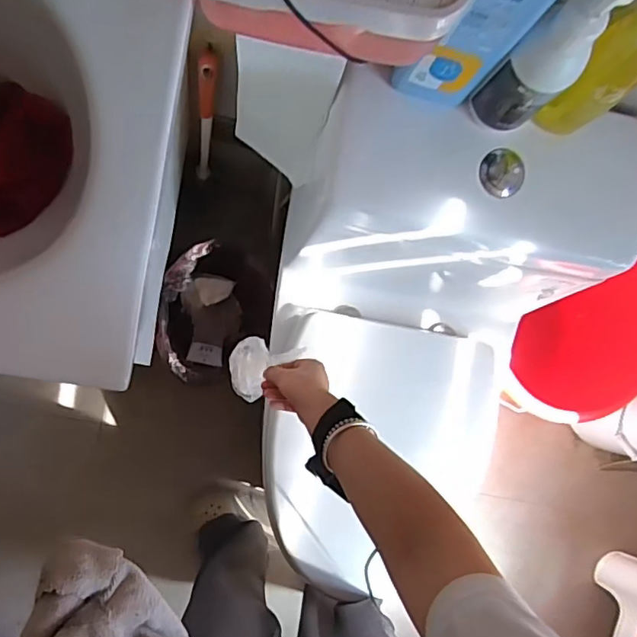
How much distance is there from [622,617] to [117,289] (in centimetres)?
147.7

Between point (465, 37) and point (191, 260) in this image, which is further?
point (191, 260)

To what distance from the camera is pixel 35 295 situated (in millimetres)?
464

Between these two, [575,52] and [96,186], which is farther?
[575,52]

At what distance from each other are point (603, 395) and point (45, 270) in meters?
1.134

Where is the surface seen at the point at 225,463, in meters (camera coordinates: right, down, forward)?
(-0.227, 0.355, 1.248)

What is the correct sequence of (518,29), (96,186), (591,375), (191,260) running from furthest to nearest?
(591,375) → (191,260) → (518,29) → (96,186)

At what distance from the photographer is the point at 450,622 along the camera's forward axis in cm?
29.3

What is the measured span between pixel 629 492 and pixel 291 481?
1067 mm

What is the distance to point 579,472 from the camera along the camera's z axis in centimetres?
146.0

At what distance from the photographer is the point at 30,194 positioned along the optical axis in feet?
1.864

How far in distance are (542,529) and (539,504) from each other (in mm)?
64

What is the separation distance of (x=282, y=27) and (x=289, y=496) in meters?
0.617

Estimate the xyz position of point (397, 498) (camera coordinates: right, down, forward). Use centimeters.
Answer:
(5.8, 13.9, 40.6)

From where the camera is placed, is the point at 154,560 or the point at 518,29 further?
the point at 154,560

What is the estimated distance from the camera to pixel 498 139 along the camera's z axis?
75.5 centimetres

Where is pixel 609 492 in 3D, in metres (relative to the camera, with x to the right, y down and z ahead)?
(0.737, 0.467, 1.465)

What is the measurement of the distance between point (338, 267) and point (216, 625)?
60.5 cm

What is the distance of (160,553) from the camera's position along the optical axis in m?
1.240

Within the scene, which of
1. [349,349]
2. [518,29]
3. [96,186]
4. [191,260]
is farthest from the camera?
[191,260]

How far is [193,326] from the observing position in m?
1.211

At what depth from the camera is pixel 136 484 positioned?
4.015ft

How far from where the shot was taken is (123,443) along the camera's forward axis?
1203mm
